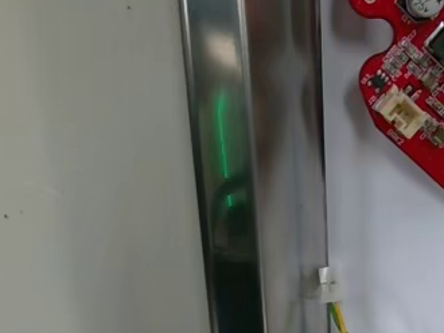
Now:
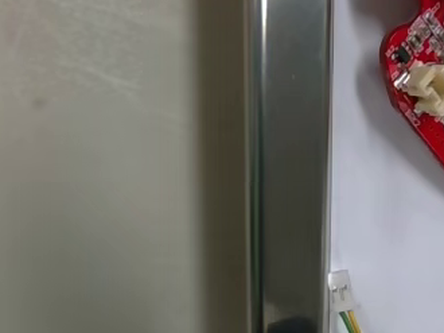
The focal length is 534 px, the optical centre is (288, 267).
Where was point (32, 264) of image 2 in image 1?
out of view
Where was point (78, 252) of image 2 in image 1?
out of view
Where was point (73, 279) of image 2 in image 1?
out of view
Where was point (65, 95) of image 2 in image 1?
out of view
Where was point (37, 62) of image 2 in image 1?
out of view
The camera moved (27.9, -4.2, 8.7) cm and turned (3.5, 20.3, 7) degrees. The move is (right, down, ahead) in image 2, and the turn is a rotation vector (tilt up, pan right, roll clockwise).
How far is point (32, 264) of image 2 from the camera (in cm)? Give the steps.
Same point in image 1: out of view, so can't triangulate
Estimated depth ≈ 10.2 cm
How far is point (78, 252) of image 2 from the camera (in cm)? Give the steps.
Same point in image 1: out of view, so can't triangulate
Estimated depth ≈ 10.4 cm
